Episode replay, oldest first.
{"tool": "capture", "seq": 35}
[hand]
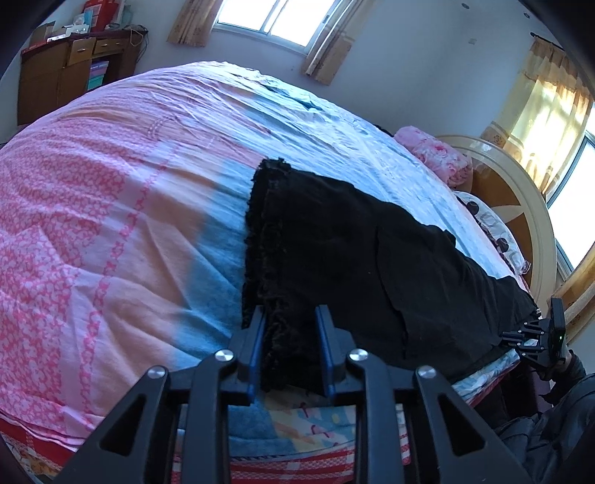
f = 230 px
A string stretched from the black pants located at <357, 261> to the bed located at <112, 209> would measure 17.2 centimeters.
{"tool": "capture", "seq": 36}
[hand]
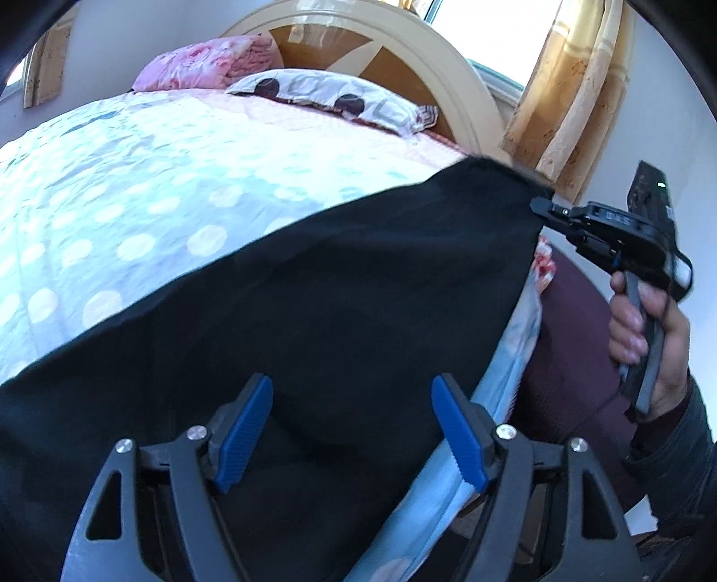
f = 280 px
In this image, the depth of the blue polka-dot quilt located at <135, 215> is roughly 17.3 centimeters.
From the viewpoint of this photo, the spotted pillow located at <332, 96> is 57.2 centimeters away.
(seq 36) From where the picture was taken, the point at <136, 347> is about 10.0 centimeters away.
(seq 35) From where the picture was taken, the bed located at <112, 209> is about 11.2 centimeters away.
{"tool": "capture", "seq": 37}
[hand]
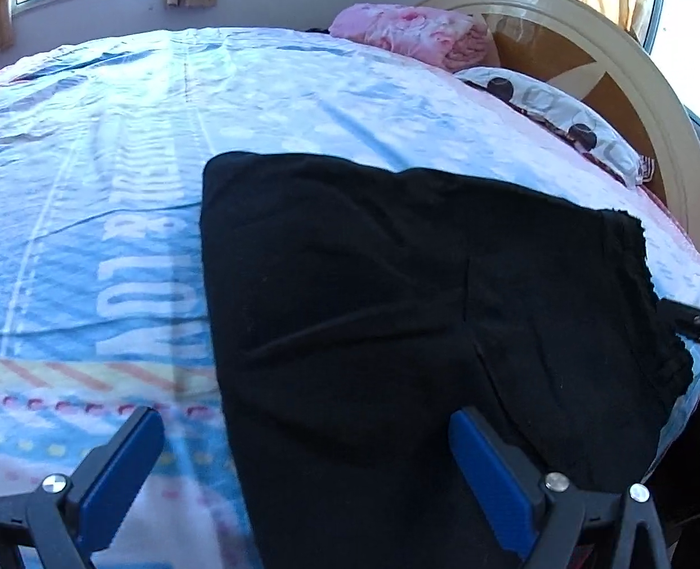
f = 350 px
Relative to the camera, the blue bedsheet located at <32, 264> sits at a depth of 12.2 centimeters.
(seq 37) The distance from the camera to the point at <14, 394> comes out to 8.0 centimeters.
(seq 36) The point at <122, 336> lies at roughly 9.8 centimeters from the camera.
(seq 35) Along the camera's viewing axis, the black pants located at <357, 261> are 15.6 centimeters out.
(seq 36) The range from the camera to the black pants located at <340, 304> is 14.7 centimeters.
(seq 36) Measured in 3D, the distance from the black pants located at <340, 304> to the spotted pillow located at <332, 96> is 70.1 centimeters.
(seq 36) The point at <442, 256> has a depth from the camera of 17.3 centimeters.
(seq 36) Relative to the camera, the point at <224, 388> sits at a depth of 11.0 centimeters.
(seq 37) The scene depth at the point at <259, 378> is 11.0 centimeters.
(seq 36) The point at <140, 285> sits 13.6 centimeters from the camera.
